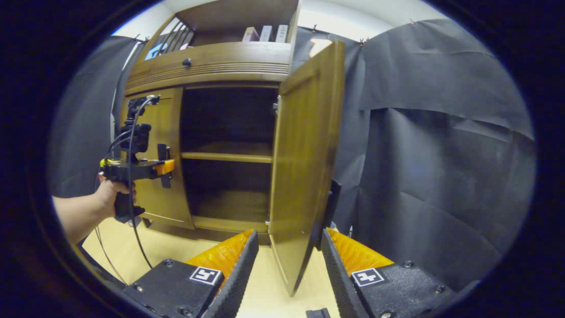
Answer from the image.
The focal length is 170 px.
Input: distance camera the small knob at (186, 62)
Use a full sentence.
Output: The small knob at (186, 62) appears at a camera distance of 32.4 centimeters.
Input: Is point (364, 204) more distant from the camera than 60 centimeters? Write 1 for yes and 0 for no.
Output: 1
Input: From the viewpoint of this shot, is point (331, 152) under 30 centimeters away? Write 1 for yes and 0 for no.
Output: 1
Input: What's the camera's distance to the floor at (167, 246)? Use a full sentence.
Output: The distance from the camera to the floor at (167, 246) is 42.8 centimeters.
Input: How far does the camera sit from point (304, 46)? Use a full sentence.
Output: Seen from the camera, point (304, 46) lies at a depth of 87.2 centimeters.
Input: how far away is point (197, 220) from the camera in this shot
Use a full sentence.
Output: The depth of point (197, 220) is 52.4 centimeters.
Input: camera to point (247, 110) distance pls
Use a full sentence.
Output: The distance between the camera and point (247, 110) comes out to 67.8 centimeters.
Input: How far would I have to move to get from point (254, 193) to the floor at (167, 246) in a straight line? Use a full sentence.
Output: The distance from point (254, 193) to the floor at (167, 246) is 51.4 centimeters.
